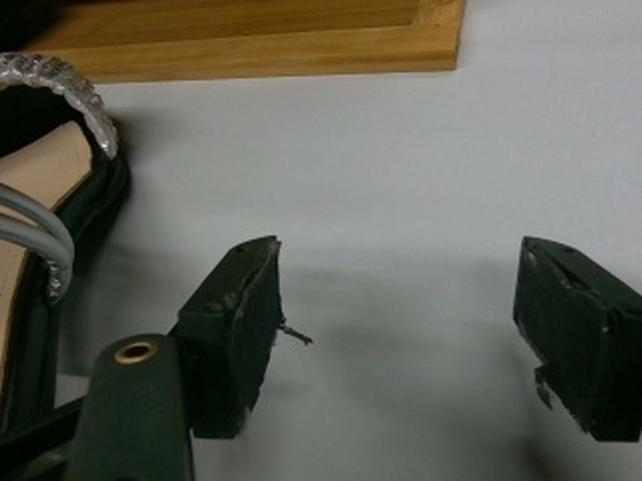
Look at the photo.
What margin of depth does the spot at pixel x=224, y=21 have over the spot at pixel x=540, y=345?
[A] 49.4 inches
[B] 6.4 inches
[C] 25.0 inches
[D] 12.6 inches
B
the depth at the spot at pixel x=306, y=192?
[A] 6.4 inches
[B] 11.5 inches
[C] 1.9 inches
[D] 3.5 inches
A
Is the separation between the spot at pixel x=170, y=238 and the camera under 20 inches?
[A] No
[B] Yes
B
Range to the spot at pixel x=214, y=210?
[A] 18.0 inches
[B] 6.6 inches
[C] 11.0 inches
B
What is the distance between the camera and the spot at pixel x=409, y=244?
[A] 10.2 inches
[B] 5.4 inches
B
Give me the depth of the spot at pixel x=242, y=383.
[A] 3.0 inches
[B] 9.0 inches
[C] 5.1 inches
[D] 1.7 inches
A
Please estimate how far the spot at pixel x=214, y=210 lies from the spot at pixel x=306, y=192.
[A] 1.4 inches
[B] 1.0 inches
A
